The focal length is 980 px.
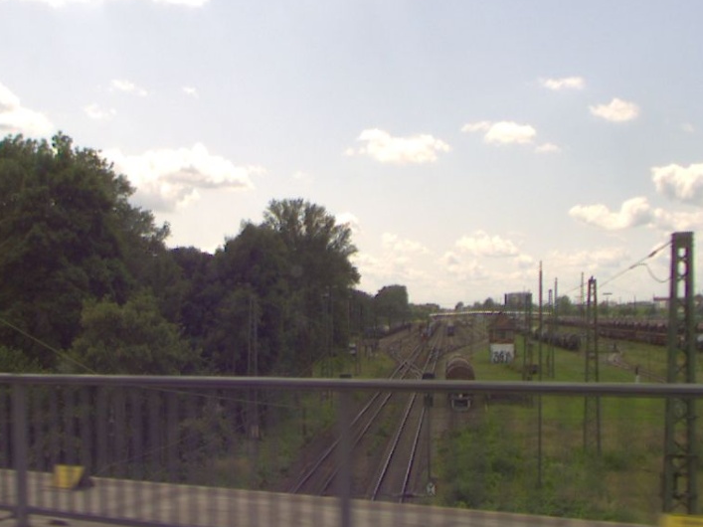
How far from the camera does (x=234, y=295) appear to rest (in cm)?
7452

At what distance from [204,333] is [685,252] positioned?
2357 inches

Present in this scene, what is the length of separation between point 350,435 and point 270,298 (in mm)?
72891

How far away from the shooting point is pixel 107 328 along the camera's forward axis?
154ft

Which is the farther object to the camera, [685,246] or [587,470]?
[587,470]

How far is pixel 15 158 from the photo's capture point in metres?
73.7

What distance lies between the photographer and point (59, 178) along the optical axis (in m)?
63.6

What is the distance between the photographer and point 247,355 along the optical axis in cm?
7723

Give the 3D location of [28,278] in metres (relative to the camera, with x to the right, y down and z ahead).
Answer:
(-20.99, 0.89, 61.29)

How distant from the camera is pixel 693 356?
68.9 ft

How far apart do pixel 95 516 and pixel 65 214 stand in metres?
65.5

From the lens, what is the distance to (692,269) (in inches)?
829

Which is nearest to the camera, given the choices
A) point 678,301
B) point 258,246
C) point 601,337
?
point 678,301

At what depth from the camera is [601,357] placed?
62.8 m

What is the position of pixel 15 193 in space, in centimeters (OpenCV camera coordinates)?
(-2358, -479, 6642)

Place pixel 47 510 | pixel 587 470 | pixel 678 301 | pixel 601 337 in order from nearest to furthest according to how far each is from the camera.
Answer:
pixel 47 510
pixel 678 301
pixel 587 470
pixel 601 337

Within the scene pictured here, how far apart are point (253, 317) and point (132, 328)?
26.7 m

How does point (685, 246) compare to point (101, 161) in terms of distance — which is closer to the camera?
point (685, 246)

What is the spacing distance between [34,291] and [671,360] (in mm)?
49055

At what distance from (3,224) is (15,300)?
16.6ft

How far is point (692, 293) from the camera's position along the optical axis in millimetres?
21058

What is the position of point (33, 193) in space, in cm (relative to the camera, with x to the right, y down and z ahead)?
(-2066, -441, 6174)

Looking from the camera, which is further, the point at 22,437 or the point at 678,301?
the point at 678,301
